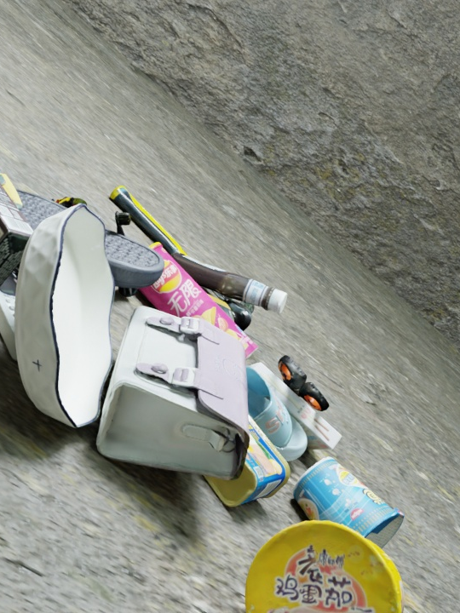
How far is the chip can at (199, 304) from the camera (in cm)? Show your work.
Opposite edges: (149, 247), (252, 354)
Physical size across the line of sight ≈ 21.0 cm
Apparent size = √((252 − 149)² + (354 − 247)²) = 149 px
Focal length ≈ 780 px
Distance = focal length × physical size ÷ apparent size = 780 × 21.0 ÷ 149 = 109.9 cm
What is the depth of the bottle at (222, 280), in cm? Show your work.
Opposite edges: (171, 255), (286, 296)
Physical size across the line of sight ≈ 19.6 cm
Apparent size = √((286 − 171)² + (296 − 255)²) = 122 px
Distance = focal length × physical size ÷ apparent size = 780 × 19.6 ÷ 122 = 125.3 cm
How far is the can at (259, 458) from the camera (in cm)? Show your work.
Opposite edges: (248, 420), (290, 472)
Physical size across the line of sight ≈ 7.5 cm
Apparent size = √((290 − 248)² + (472 − 420)²) = 67 px
Distance = focal length × physical size ÷ apparent size = 780 × 7.5 ÷ 67 = 87.3 cm
